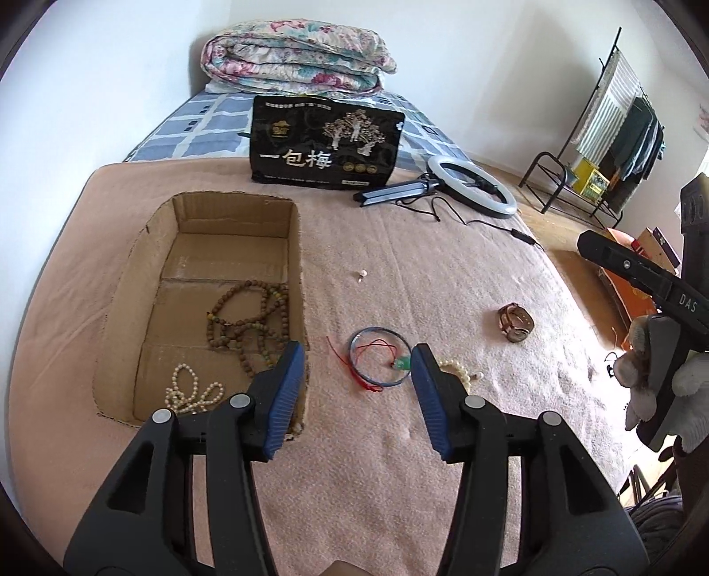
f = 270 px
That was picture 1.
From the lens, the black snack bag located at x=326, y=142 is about 385 mm away.
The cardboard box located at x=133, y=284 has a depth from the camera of 203 mm.
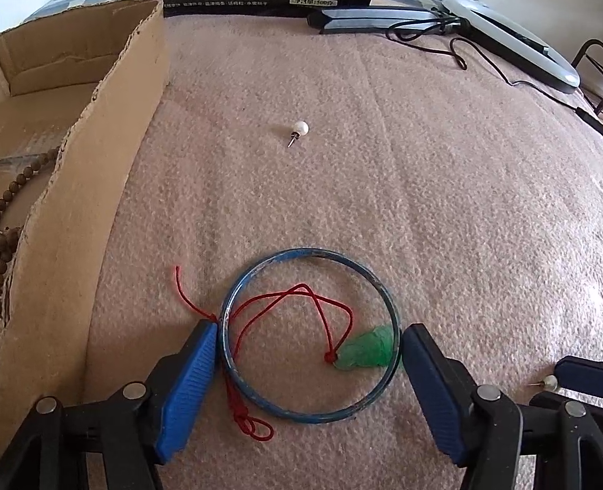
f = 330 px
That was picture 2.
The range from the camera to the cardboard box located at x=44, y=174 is 137 mm.
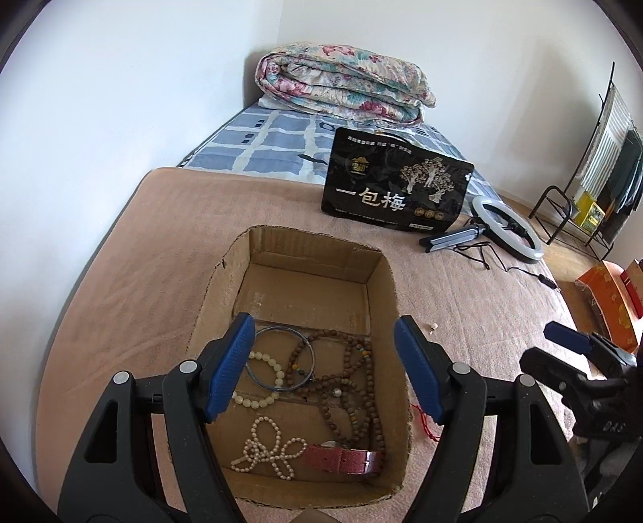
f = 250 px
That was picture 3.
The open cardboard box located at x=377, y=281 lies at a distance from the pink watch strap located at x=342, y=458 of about 198 mm.
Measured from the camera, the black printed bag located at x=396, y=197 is 374 mm away.
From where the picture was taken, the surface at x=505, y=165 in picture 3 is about 1441 mm away.
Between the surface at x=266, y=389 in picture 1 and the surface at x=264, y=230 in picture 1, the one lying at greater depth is the surface at x=264, y=230 in picture 1.
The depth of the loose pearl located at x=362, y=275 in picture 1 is 340 mm.
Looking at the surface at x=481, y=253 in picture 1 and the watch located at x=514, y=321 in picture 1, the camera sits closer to the watch located at x=514, y=321 in picture 1.
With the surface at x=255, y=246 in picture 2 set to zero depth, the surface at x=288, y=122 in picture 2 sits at 42 mm.
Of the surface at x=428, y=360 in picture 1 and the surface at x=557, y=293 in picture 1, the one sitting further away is the surface at x=557, y=293 in picture 1.
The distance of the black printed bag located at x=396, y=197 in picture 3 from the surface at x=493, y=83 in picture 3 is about 1579 mm.
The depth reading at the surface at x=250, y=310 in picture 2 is 124 mm.
